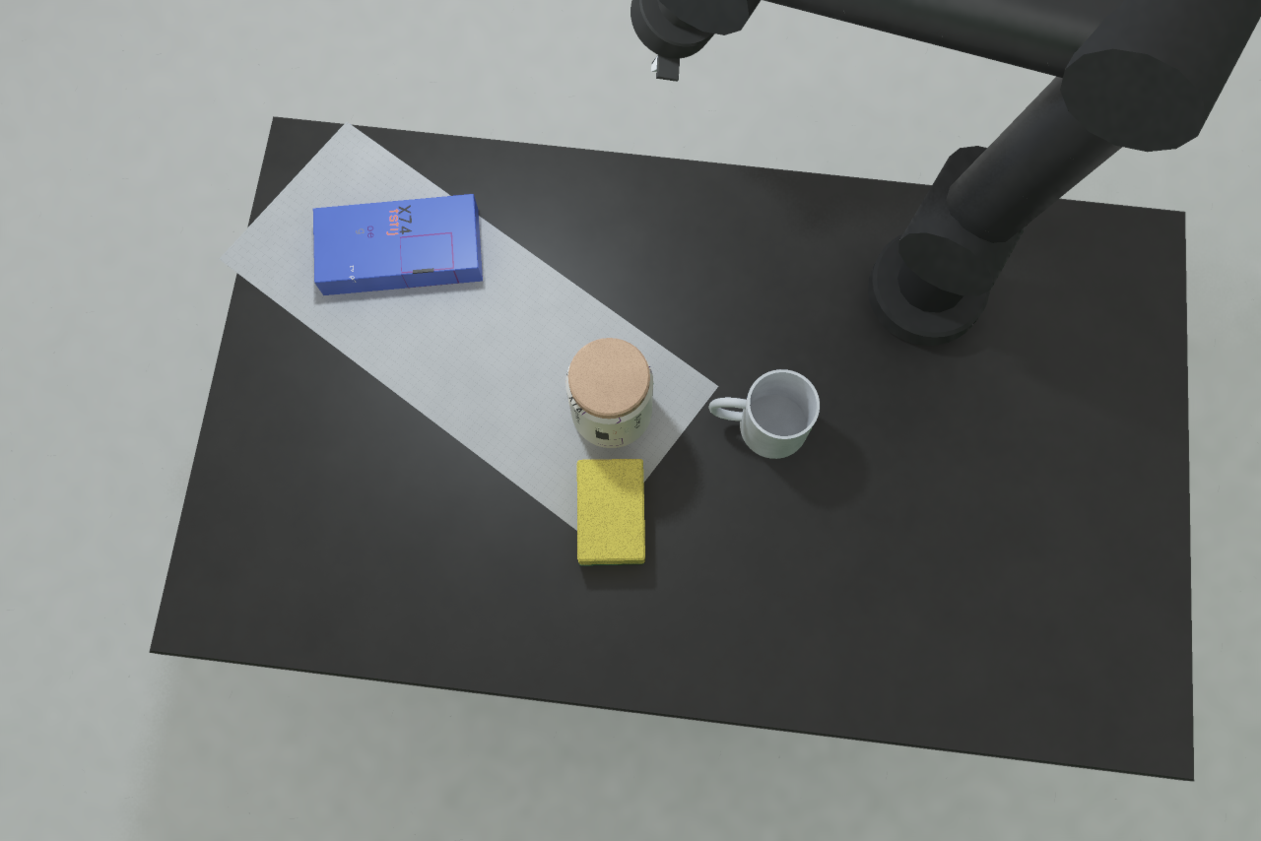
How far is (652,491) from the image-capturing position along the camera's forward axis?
1.208 meters

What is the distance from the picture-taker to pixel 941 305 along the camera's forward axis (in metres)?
1.205

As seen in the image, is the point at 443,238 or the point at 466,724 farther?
the point at 466,724

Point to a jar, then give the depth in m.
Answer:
[610,392], 1.111 m

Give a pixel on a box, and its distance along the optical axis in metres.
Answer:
[397,244], 1.246 metres

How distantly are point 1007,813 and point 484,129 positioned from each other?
143.1 cm

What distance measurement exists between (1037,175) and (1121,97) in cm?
15.1

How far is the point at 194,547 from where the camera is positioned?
1.195 m

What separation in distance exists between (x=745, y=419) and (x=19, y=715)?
4.273 ft

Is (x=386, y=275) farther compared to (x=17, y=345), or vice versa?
(x=17, y=345)

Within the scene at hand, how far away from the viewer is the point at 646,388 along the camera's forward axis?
1.113 meters

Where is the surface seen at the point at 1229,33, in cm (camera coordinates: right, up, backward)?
(38.9, 25.1, -73.4)

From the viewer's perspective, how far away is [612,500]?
1172 millimetres

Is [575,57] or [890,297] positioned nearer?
[890,297]

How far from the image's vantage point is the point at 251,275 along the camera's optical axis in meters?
1.279

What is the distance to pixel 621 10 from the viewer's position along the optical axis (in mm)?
2100

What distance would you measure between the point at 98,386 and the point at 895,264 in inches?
53.77

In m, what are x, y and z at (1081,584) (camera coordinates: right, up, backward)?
(0.469, -0.171, -1.178)

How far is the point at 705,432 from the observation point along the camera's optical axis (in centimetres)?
122.5
